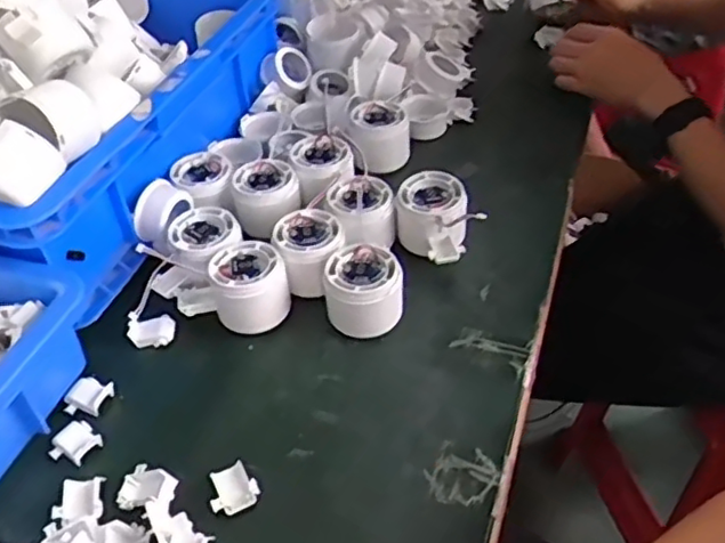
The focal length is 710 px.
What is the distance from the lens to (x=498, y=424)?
0.479 metres

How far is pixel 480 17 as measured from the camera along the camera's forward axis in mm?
915

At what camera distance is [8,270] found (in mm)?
498

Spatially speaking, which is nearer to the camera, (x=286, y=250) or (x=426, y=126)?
(x=286, y=250)

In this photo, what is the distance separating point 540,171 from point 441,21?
0.913 ft

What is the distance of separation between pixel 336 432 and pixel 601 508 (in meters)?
0.819

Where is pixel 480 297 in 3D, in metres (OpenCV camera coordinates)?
(0.096, 0.021, 0.574)

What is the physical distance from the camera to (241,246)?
0.550 metres

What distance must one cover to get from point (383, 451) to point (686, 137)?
44.9 centimetres

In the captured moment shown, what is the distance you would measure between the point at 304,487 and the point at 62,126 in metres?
0.299

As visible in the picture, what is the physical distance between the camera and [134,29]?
726 mm

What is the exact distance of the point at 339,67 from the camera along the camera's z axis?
30.17 inches

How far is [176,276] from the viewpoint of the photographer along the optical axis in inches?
22.24

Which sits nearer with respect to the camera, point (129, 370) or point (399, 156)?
point (129, 370)

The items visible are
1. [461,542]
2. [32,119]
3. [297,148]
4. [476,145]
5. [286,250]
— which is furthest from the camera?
[476,145]

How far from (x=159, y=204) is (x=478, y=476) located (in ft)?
1.101

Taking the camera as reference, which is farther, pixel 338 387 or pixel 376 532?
pixel 338 387

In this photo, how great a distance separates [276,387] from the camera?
0.517 meters

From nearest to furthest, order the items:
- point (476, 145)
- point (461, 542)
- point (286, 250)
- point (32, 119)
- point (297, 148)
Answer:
point (461, 542), point (32, 119), point (286, 250), point (297, 148), point (476, 145)

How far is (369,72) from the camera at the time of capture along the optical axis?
0.727 meters

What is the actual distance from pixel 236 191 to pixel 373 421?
245 millimetres

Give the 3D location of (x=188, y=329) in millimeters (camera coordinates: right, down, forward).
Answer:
(-135, 45, 548)

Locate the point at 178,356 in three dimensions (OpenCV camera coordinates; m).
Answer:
(-0.139, 0.064, 0.534)
